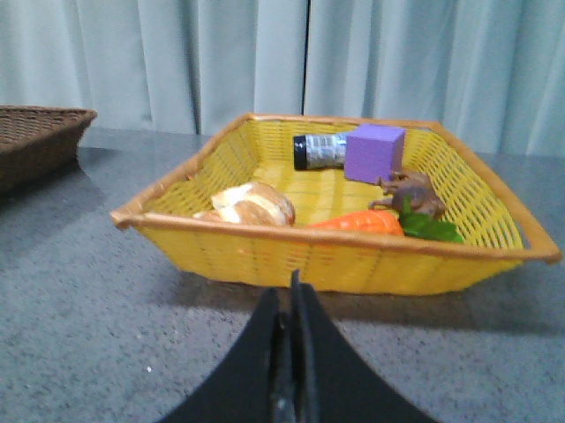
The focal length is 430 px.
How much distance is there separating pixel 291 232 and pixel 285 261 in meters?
0.028

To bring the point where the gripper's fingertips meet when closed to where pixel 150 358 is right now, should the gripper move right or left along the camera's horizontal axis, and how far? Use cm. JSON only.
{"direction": "left", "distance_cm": 8.4}

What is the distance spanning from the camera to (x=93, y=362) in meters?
0.271

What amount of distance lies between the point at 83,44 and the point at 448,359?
778 mm

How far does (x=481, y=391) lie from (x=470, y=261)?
0.076 meters

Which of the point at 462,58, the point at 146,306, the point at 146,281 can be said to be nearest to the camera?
the point at 146,306

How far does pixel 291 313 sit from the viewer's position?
0.327 ft

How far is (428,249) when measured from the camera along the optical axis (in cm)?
26.5

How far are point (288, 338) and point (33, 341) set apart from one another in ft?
0.848

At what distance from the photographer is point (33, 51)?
32.19 inches

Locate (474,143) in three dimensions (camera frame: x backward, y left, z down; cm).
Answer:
(-74.3, -33.1, -9.9)

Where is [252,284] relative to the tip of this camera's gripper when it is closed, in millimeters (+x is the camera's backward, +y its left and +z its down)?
(-204, 23, 29)

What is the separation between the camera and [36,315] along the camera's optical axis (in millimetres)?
312

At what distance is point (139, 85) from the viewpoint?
0.799m

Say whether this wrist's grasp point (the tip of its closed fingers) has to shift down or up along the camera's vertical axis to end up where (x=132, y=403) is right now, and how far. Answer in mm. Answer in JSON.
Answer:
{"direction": "down", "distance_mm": 80}

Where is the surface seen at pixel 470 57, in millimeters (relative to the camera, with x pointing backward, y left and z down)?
(-690, -300, -226)

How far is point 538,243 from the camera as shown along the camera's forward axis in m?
0.285

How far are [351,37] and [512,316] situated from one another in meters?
0.530

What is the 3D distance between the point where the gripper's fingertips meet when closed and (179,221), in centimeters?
17.8

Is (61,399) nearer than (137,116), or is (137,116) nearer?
(61,399)

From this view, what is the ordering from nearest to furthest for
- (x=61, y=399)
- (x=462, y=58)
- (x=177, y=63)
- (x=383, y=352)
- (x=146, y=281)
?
(x=61, y=399) < (x=383, y=352) < (x=146, y=281) < (x=462, y=58) < (x=177, y=63)

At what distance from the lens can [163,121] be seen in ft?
2.673

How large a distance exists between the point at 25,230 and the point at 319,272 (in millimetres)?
312

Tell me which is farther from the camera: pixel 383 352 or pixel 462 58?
pixel 462 58

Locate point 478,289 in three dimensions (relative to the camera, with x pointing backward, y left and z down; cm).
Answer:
(-35.2, -16.0, 7.1)

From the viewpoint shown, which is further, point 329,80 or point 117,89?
point 117,89

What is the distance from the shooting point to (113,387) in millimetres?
252
